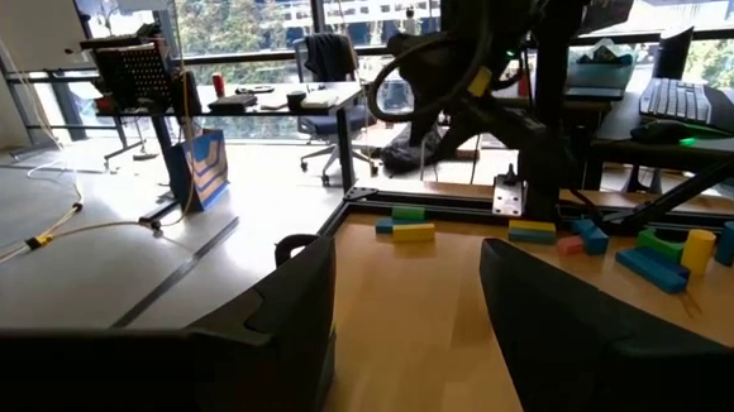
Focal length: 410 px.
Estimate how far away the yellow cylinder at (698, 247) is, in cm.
58.2
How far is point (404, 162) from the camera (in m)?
3.288
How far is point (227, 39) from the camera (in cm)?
363.5
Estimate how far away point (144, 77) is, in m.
2.254
